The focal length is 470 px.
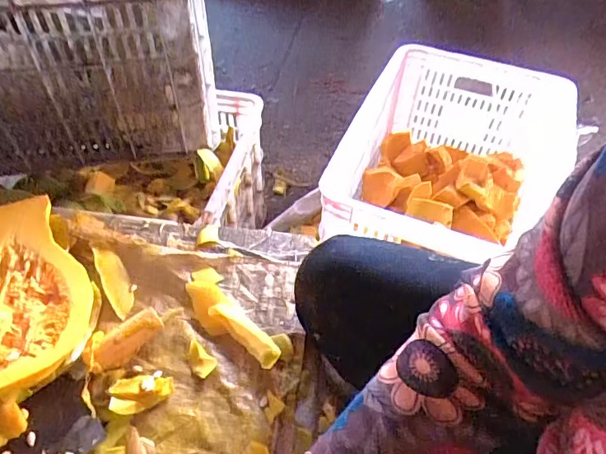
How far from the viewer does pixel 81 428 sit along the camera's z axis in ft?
1.470

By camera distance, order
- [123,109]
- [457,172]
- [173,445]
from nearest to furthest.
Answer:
[173,445]
[123,109]
[457,172]

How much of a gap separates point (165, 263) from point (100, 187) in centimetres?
30.2

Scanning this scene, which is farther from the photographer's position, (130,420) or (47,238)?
(47,238)

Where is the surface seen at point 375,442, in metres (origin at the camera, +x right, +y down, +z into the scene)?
(0.045, 0.135, 0.295)

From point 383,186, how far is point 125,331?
675mm

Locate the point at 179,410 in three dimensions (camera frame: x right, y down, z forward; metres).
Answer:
(-0.125, 0.186, 0.472)

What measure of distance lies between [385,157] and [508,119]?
274mm

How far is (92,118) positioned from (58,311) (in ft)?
1.090

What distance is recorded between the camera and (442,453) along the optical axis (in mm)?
285

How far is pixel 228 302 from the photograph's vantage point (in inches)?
21.58

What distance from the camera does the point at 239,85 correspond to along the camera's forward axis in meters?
1.470

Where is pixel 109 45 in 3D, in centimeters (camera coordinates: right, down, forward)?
(-24.8, -23.2, 59.7)

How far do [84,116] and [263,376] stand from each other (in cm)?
46.5

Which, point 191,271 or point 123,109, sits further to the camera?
point 123,109

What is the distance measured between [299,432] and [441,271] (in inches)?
8.25

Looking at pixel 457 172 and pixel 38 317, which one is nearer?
pixel 38 317

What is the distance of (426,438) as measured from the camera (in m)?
0.287

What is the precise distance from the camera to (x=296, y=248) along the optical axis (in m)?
0.625

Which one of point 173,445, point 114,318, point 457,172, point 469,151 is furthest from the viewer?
point 469,151

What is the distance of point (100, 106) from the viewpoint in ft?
2.210

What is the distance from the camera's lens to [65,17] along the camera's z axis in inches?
22.06

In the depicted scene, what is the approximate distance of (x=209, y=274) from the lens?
57.9 cm
